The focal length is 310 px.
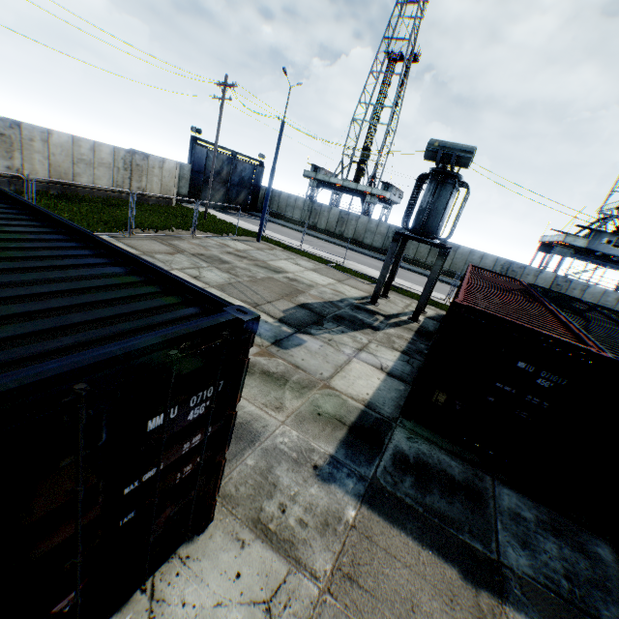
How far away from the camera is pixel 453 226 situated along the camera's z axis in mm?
13586

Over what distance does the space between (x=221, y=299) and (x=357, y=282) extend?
53.4 feet

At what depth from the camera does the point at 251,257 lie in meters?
17.6

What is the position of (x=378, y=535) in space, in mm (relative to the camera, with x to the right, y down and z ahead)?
(1003, 3275, 4488)

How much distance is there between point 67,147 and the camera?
60.0 ft

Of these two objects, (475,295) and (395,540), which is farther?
(475,295)

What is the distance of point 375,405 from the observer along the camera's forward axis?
747 cm

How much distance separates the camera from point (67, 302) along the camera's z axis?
252cm

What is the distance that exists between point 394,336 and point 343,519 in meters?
8.35

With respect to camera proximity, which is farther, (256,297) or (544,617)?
(256,297)

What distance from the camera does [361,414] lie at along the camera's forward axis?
700 centimetres

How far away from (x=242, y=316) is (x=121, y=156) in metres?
24.2

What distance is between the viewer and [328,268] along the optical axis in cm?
2050

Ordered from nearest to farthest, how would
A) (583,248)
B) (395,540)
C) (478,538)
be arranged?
(395,540) → (478,538) → (583,248)

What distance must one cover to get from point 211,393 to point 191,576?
229 centimetres

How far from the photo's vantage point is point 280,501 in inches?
180

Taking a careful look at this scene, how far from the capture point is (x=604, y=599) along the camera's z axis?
14.8ft

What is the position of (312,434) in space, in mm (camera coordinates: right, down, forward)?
(66, 2430, 6004)

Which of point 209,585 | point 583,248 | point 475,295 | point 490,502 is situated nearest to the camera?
point 209,585

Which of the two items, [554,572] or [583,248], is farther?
[583,248]

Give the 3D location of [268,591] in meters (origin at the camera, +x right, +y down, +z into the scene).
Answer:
(-0.47, 3.21, 3.53)

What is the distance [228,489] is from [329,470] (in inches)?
67.9

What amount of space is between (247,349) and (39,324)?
1.62 meters
